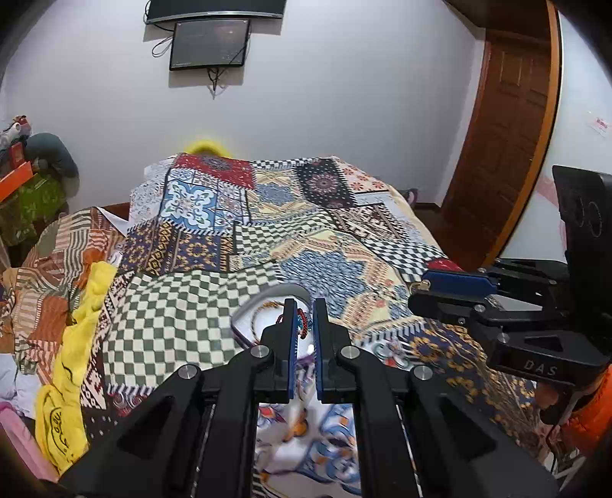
Of the spot at pixel x=433, y=227 and the spot at pixel x=359, y=156, the camera is closer to the spot at pixel x=359, y=156.
Of the spot at pixel x=156, y=254 and the spot at pixel x=442, y=72, the lower depth value goes to the spot at pixel x=156, y=254.
The estimated distance from the spot at pixel x=331, y=235 to the spot at pixel x=156, y=254 is 31cm.
Of the spot at pixel x=438, y=148 and the spot at pixel x=324, y=232, the more remote from the camera is the spot at pixel x=438, y=148.
